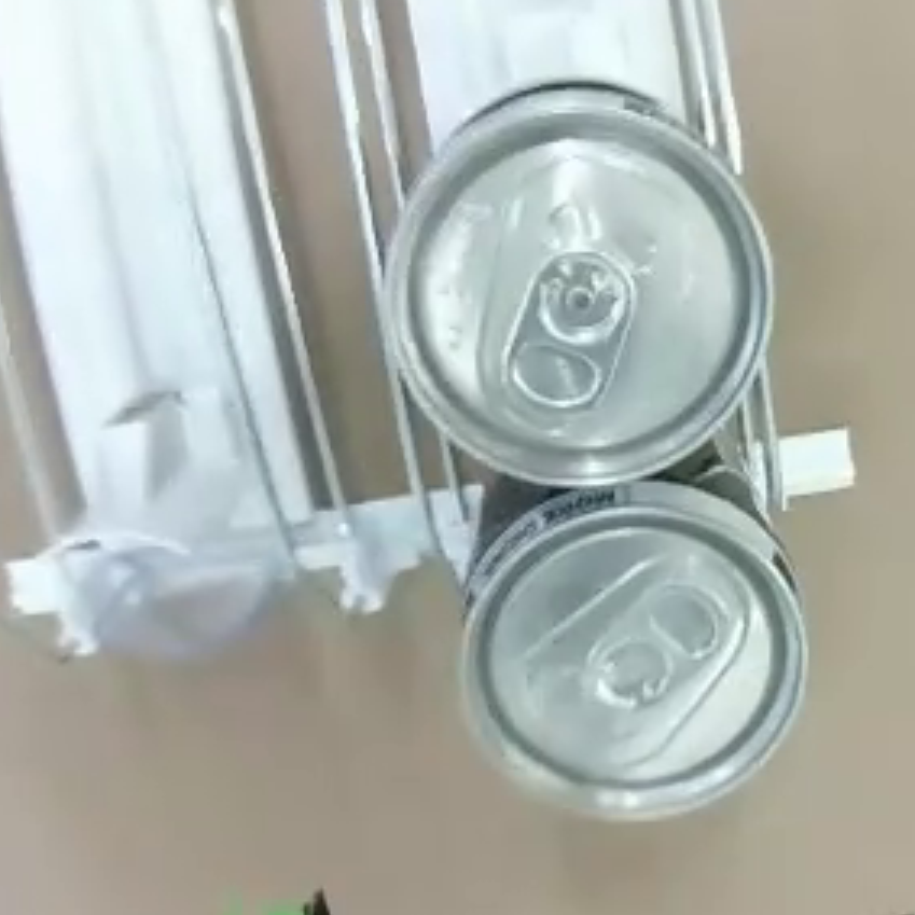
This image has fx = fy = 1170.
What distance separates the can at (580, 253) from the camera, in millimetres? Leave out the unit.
156
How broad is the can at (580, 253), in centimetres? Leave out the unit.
5.4
